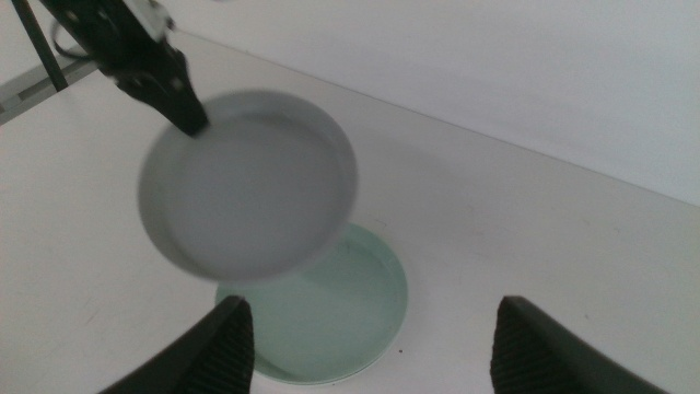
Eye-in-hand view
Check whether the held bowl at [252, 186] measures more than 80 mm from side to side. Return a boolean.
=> True
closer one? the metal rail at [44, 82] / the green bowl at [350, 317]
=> The green bowl.
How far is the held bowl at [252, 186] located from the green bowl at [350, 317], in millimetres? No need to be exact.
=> Roughly 157 mm.
